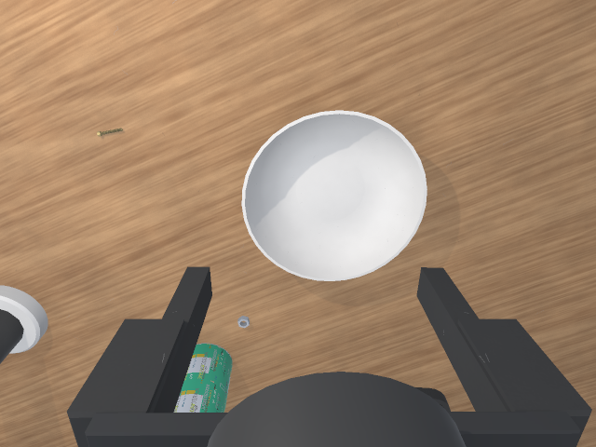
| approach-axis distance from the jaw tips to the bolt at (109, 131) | 235 mm |
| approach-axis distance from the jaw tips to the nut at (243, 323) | 250 mm |
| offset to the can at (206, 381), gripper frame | 110 mm left, 255 mm down, 191 mm forward |
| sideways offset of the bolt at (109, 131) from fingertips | 185 mm left |
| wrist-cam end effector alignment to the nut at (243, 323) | 72 mm left, 220 mm down |
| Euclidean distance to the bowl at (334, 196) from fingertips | 248 mm |
